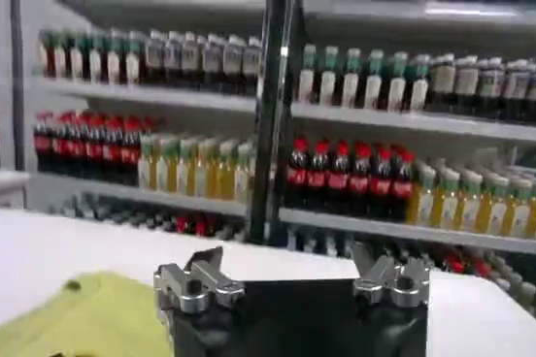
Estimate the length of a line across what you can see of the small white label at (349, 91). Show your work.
True size ≈ 10.6 cm
Opposite edges: (348, 107), (351, 74)
Size in pixels = √((351 − 348)² + (107 − 74)²) = 33 px
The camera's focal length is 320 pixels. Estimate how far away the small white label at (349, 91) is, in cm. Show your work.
Depth = focal length × true size ÷ size in pixels = 320 × 10.6 ÷ 33 = 102.8 cm
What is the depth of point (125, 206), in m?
1.41
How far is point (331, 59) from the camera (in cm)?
107.4
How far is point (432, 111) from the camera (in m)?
1.06
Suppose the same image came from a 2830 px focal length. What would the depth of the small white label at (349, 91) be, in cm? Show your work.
Depth = focal length × true size ÷ size in pixels = 2830 × 10.6 ÷ 33 = 909.0 cm
